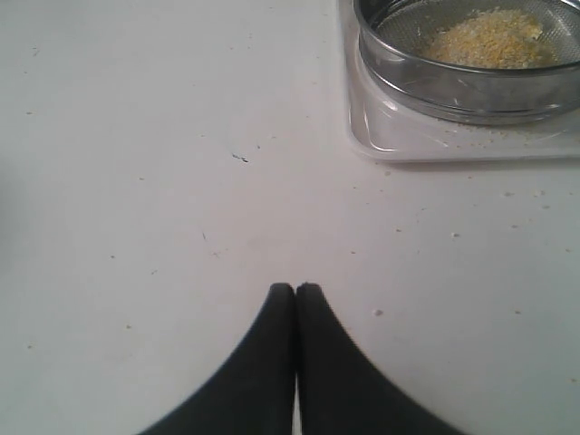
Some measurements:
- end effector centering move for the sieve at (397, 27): right by 9.9cm, then up by 7.3cm
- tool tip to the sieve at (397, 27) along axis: 34.2cm
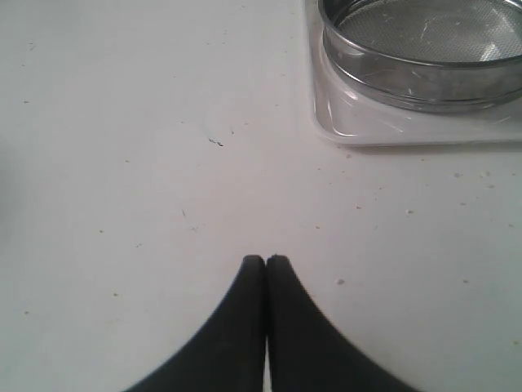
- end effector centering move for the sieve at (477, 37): right by 20.0cm, then up by 6.2cm
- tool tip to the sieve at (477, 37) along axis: 29.7cm
